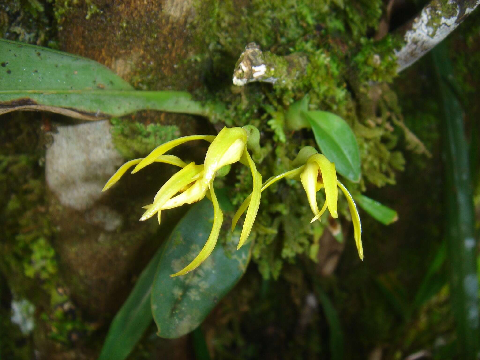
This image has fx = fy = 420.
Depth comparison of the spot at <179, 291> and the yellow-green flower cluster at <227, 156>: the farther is the spot at <179, 291>.
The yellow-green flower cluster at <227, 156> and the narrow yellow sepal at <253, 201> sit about 1.3 centimetres from each other.
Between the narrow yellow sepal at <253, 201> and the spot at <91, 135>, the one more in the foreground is the narrow yellow sepal at <253, 201>.
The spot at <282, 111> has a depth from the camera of 14.6 centimetres.
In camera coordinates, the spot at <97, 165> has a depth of 14.6 centimetres.
